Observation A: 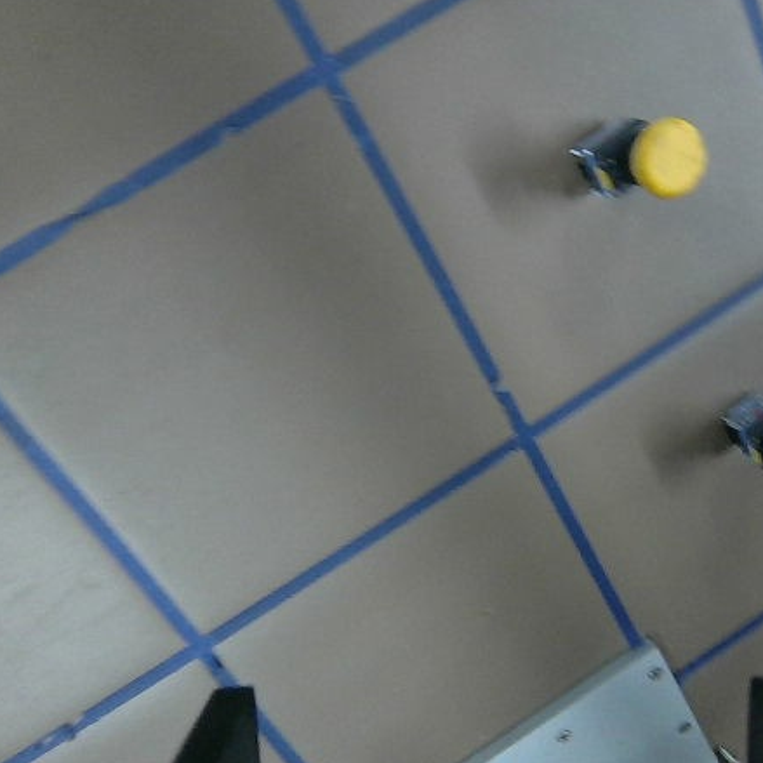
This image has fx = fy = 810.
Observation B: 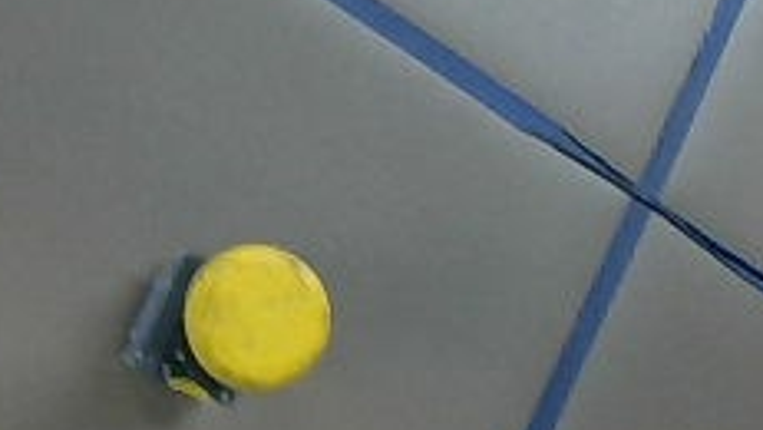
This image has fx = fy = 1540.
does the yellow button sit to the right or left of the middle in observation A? Right
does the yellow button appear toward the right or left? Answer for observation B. Left
